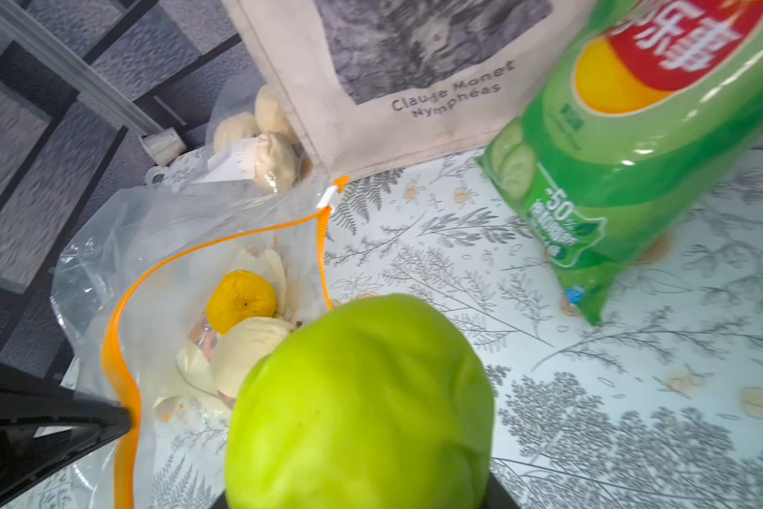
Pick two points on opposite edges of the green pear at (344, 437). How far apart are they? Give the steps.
Real size ≈ 6.1 cm
Opposite edges: (228, 437), (493, 437)
Apparent size = 493 - 228 = 265 px
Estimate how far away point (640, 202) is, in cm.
16.9
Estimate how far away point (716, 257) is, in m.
0.20
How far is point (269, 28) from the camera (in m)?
0.30
